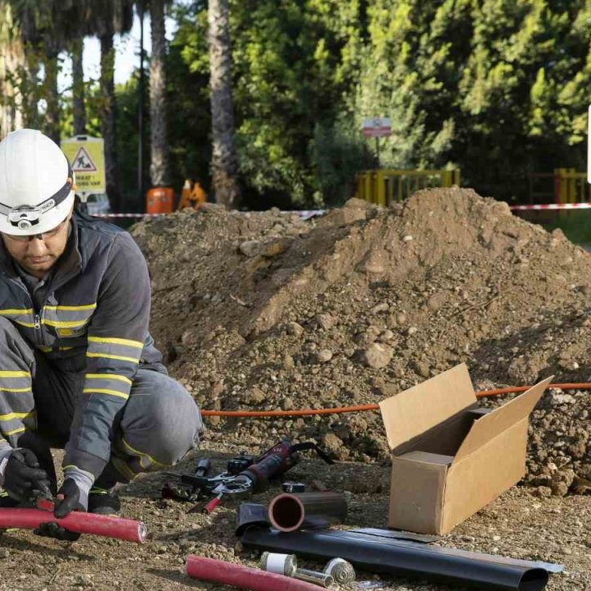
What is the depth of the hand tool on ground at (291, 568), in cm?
338.5
